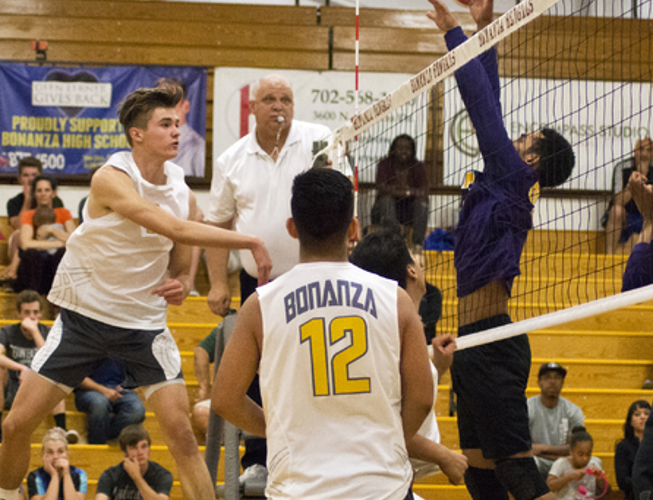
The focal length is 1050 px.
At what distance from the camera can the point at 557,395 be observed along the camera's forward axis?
900 centimetres

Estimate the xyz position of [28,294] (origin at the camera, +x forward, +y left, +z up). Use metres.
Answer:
(9.35, 2.67, -0.40)

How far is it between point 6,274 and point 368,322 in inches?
330

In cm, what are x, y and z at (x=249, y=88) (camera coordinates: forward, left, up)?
(1345, 98, 206)

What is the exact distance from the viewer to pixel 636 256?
14.7 ft

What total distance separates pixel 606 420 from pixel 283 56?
7285mm

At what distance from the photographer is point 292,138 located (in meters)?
5.41

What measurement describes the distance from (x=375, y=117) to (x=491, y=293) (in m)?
1.27

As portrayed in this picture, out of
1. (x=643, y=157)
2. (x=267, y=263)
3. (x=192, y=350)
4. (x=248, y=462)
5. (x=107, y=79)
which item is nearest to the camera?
(x=267, y=263)

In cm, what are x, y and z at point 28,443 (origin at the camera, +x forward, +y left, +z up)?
(468, 134, -87)

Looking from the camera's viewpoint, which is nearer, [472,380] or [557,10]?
[472,380]

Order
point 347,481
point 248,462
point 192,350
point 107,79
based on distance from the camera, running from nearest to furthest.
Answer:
point 347,481
point 248,462
point 192,350
point 107,79

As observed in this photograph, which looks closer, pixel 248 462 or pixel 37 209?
pixel 248 462

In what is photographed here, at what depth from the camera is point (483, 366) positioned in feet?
15.5

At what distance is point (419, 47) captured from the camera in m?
14.9

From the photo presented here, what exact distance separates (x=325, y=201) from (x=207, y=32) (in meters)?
12.0

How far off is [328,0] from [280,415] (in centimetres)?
1336

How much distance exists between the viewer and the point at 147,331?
468 cm

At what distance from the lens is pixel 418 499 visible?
4.29 meters

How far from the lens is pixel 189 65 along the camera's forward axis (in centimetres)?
1427

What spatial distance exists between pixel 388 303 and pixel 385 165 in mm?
8281

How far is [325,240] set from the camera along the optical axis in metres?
3.34

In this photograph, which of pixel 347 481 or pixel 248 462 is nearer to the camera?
pixel 347 481
